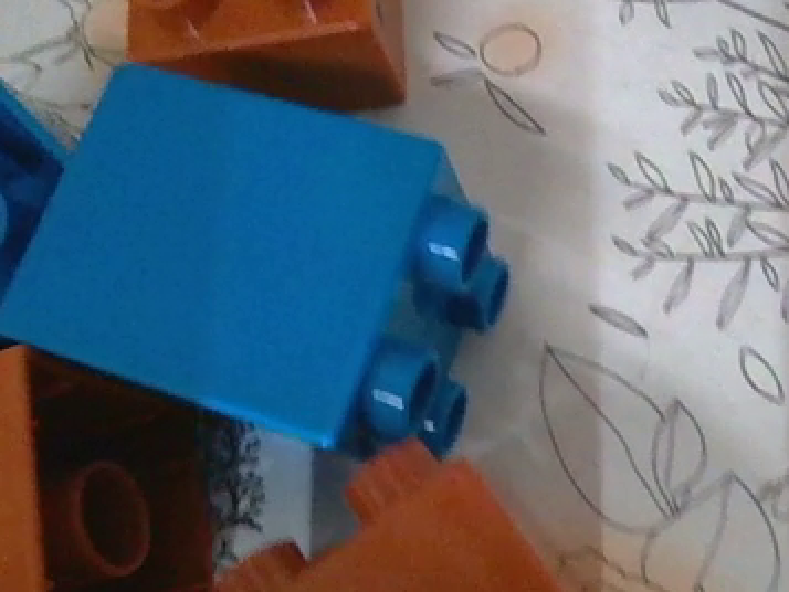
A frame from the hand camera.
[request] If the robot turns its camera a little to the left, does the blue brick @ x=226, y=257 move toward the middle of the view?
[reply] yes
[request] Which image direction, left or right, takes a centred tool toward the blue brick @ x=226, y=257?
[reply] left
